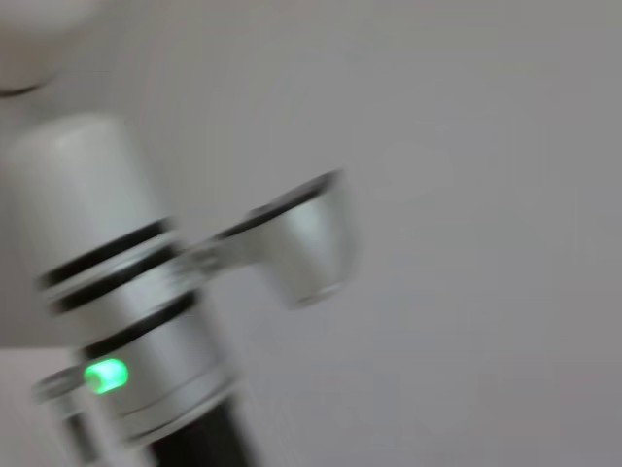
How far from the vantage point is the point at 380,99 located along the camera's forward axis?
555mm

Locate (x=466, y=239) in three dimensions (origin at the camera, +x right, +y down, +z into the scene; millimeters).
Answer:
(124, 4, 495)

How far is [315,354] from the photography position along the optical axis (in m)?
0.570

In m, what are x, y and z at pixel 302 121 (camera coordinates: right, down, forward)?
(-0.016, -0.117, 0.608)

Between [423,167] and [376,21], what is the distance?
0.503ft

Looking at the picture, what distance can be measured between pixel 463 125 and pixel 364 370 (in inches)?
9.17

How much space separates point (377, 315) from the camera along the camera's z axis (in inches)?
21.05

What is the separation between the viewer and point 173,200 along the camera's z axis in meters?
0.712

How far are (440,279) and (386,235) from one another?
0.066 meters

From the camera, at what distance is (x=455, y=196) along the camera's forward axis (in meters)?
0.503

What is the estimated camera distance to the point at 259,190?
2.082 feet

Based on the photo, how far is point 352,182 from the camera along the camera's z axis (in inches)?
22.27

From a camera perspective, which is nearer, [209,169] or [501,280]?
[501,280]

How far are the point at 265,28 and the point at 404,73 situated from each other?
0.624 feet

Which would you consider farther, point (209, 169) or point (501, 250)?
point (209, 169)

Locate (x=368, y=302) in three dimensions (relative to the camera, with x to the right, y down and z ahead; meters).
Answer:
(0.047, 0.062, 0.541)

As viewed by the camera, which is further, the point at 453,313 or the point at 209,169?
the point at 209,169

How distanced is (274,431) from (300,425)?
35mm

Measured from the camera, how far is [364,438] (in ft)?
1.736

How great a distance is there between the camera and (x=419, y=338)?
50.9 centimetres

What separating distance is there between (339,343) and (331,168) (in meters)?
0.170
